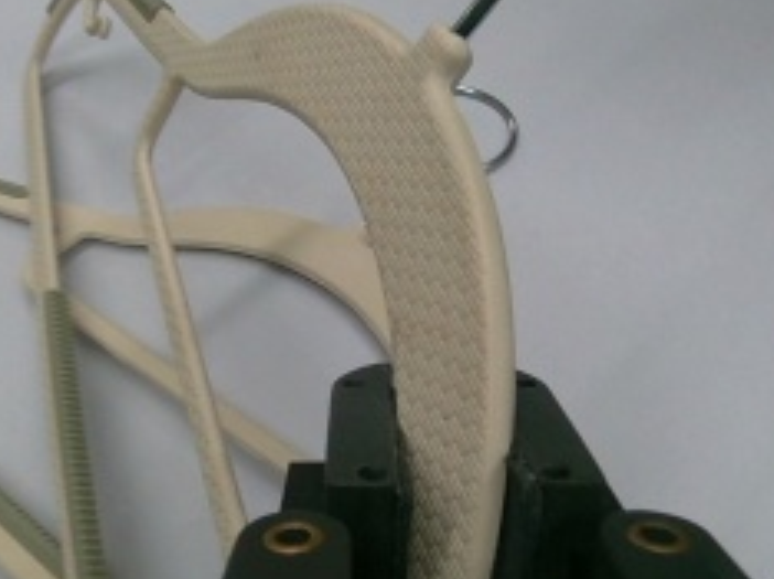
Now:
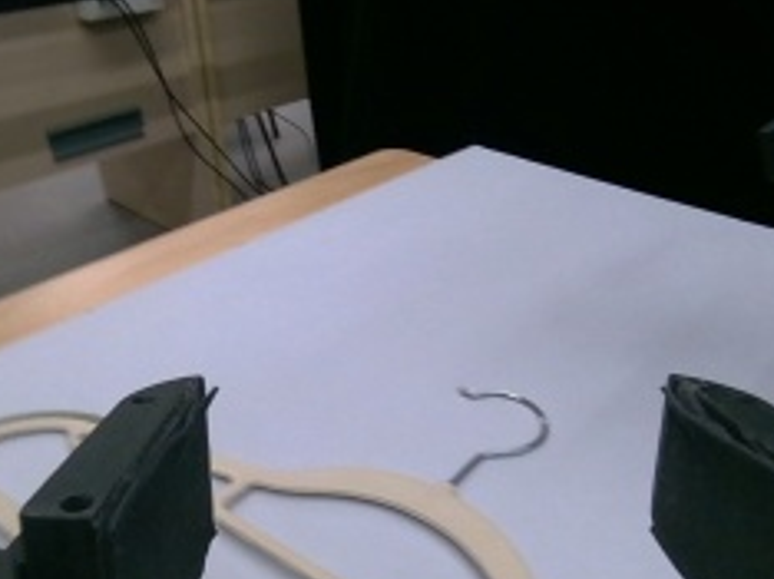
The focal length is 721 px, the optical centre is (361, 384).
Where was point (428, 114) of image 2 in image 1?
out of view
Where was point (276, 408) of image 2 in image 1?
[134, 124]
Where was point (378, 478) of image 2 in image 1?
[260, 220]
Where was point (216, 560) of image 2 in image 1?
[25, 346]
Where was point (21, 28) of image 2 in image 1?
out of view
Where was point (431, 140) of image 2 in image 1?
out of view
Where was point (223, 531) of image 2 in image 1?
[39, 303]
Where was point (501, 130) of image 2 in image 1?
out of view
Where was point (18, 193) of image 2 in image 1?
out of view
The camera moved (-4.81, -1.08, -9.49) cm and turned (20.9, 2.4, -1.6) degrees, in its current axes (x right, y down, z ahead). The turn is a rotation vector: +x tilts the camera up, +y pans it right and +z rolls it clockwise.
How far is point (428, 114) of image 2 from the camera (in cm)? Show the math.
Match in image 1: out of view, so can't triangulate
Depth: about 132.2 cm
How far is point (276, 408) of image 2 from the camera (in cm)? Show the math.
Match in image 1: (134, 124)
Lens distortion: small
Without the rotation = (134, 124) rotated by (-20.9, -2.4, 1.6) degrees = (119, 390)
Disparity in x = 119 - 276 = -157 px
Pixels from centre = 119 - 361 = -242 px
Depth = (focal length * move right - pixels from centre * move ahead) / disparity = (721 * (-4.81) - (-242) * (-9.49)) / (-157) = (-3468.01 - 2296.58) / (-157) = -5764.59 / (-157) = 36.7 cm
